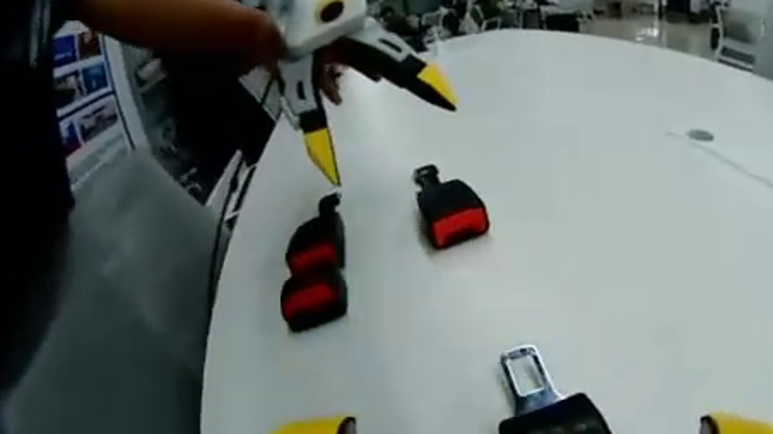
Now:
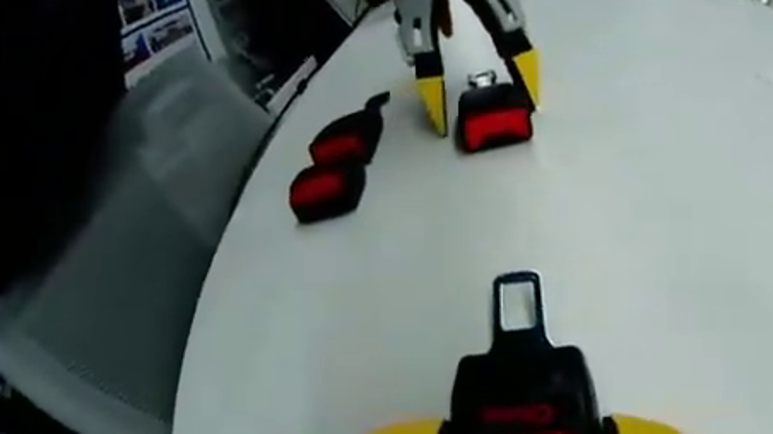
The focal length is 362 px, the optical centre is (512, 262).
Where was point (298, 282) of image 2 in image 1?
[310, 388]
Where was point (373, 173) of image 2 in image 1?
[351, 276]
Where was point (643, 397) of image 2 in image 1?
[633, 418]
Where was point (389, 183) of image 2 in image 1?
[370, 286]
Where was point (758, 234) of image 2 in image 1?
[689, 277]
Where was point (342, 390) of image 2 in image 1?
out of view
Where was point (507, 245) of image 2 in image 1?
[494, 328]
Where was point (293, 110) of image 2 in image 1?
[240, 213]
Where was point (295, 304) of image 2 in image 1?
[314, 408]
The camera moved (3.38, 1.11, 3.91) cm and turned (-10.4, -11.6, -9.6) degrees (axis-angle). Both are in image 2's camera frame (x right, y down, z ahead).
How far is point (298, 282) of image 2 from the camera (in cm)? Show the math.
Same point in image 1: (310, 388)
Lens distortion: too large to triangulate
Depth ≈ 19.4 cm
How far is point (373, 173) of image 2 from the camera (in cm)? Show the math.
Same point in image 1: (351, 276)
Lens distortion: too large to triangulate
Depth ≈ 25.4 cm
